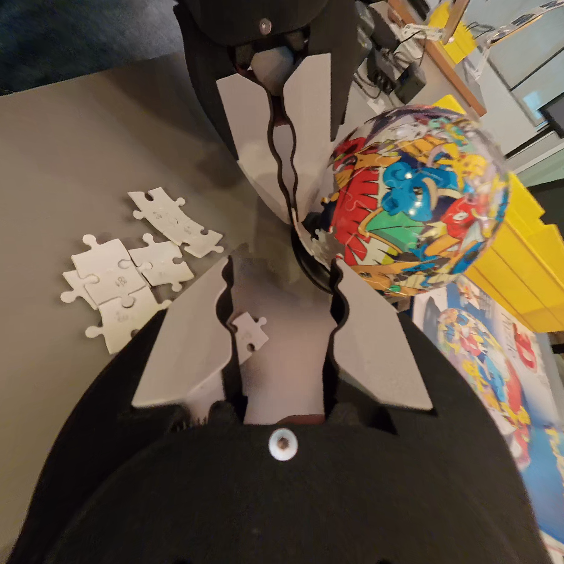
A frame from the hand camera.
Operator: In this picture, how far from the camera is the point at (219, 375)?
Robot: It's 6.8 centimetres away.
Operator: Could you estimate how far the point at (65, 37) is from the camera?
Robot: It's 21.3 centimetres away.
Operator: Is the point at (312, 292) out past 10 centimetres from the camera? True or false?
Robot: True
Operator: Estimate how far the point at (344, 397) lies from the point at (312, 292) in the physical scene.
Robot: approx 13.6 centimetres
